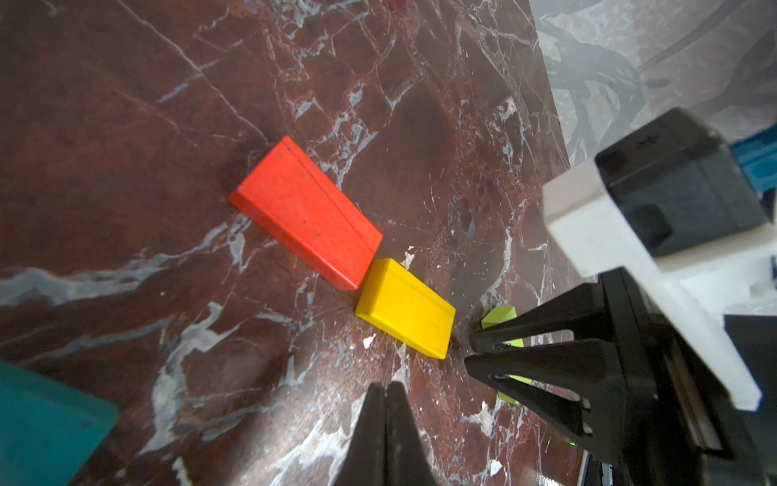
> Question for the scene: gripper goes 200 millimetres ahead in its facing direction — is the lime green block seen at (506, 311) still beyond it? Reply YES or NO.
NO
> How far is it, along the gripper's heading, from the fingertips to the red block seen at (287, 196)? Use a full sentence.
Counting only the direction the gripper points, the red block seen at (287, 196) is ahead of the jaw tips by 3.7 centimetres.
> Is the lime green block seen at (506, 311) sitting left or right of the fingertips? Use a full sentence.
To center on the lime green block seen at (506, 311), the arm must translate right.
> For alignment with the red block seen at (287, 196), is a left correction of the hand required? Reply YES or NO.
YES
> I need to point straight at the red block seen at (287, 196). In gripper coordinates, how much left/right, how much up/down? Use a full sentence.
The in-plane displacement from the gripper axis to the red block seen at (287, 196) amounts to 3.8 centimetres to the left and 5.6 centimetres up.
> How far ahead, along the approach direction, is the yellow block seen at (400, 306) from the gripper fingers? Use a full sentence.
The forward distance from the fingertips along the gripper's pointing direction to the yellow block seen at (400, 306) is 4.5 centimetres.
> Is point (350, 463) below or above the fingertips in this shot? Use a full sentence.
In the shot, point (350, 463) is below the fingertips.
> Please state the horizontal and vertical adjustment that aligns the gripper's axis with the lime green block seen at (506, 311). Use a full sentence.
The in-plane displacement from the gripper axis to the lime green block seen at (506, 311) amounts to 9.4 centimetres to the right and 5.3 centimetres down.
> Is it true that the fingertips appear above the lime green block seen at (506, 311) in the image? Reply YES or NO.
NO.
